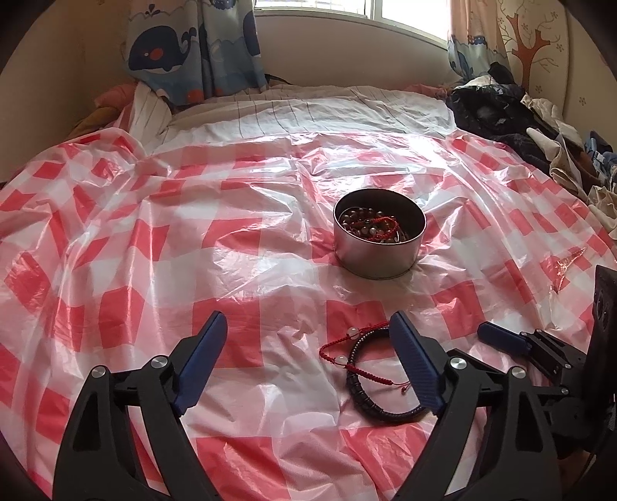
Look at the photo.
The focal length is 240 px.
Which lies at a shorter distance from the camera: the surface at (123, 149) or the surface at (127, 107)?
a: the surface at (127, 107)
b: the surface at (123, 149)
b
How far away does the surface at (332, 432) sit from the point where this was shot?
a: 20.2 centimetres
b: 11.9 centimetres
b
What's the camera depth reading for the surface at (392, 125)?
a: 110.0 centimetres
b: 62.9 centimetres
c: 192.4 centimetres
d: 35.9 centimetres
b
